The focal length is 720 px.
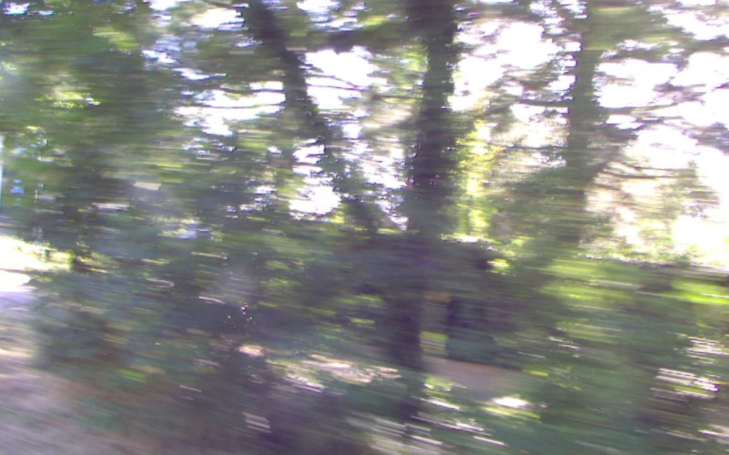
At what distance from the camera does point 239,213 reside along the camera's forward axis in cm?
479

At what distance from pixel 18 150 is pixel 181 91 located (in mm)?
2453

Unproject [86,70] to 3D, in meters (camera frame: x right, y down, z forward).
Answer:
(-1.73, -0.94, 4.46)

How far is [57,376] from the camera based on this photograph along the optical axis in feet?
15.9

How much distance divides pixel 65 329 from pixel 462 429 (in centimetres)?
306

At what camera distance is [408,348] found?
584 cm

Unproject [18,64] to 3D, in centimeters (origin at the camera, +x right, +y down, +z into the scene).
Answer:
(-325, -146, 667)

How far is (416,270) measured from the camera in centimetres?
522

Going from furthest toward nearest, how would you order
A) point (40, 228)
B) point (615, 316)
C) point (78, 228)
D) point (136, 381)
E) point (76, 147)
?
point (78, 228) → point (76, 147) → point (40, 228) → point (136, 381) → point (615, 316)

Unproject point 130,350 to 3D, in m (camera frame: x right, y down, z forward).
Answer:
(-1.26, 0.64, 3.76)

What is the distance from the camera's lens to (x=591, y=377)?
3579 mm

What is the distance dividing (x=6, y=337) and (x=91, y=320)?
4.90 m

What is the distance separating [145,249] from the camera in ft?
13.9

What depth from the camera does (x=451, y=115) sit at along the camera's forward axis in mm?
3936

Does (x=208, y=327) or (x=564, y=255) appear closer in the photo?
(x=564, y=255)

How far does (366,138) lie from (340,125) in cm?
510

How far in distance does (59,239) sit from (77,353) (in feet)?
3.26

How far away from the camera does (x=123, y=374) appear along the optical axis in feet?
15.1

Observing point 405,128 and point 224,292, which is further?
point 405,128

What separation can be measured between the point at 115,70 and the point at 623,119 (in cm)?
289

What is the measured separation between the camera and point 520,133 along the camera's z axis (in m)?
2.94

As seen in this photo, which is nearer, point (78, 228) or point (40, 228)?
point (40, 228)

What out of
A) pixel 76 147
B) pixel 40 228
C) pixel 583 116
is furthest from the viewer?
pixel 76 147
